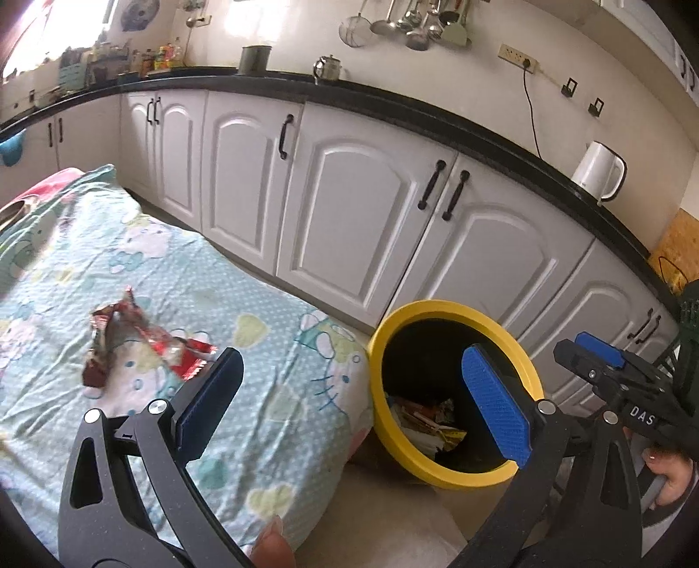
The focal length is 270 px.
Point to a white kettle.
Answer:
(599, 171)

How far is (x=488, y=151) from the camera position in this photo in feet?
1.508

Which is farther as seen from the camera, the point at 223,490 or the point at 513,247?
the point at 513,247

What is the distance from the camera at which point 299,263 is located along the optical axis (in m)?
0.863

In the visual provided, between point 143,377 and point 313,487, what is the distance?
14.7cm

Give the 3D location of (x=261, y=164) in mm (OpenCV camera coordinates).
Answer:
(-259, -335, 716)

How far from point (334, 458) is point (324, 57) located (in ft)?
3.968

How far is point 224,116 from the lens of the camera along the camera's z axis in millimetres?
675

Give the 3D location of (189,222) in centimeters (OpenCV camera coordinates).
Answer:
(-70.0, -24.3, 101.5)

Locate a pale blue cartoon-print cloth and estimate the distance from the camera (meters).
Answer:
(245, 306), 0.233 meters

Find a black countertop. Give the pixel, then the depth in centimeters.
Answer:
(393, 109), 49.4 centimeters

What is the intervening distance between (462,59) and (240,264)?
4.051 feet

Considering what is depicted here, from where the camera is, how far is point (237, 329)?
21.2 cm

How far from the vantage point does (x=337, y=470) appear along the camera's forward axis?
16.3 centimetres

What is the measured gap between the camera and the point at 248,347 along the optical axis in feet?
0.666

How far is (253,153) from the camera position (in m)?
0.708

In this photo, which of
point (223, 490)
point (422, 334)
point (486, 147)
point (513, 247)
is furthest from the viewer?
point (513, 247)

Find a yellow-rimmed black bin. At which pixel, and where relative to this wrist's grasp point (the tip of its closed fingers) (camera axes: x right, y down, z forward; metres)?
(454, 315), offset (0.160, 0.022, 0.255)

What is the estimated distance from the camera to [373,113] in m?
0.520

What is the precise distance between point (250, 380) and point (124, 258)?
0.204m

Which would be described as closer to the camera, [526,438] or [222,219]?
[526,438]
